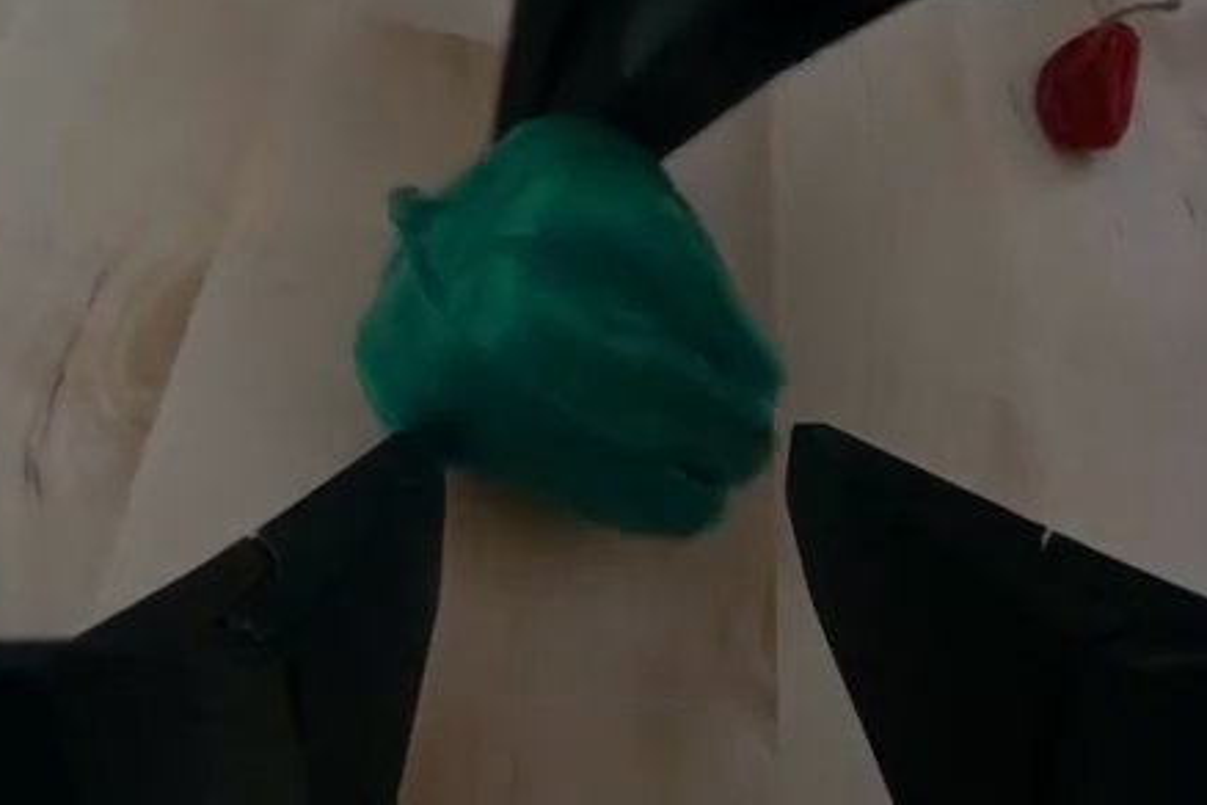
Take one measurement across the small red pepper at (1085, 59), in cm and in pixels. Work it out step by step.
Actual size ≈ 1.7 cm
Edge pixels: (1059, 48), (1135, 80)
Apparent size = sqrt((1135 - 1059)^2 + (80 - 48)^2) = 82 px
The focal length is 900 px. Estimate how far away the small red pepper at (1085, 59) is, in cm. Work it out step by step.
Distance from the camera = focal length * actual size / apparent size = 900 * 1.7 / 82 = 18.7 cm
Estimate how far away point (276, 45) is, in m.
0.17
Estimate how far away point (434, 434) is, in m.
0.11
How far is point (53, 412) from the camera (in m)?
0.12
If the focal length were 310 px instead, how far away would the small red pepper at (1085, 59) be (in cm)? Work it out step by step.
Distance from the camera = focal length * actual size / apparent size = 310 * 1.7 / 82 = 6.4 cm
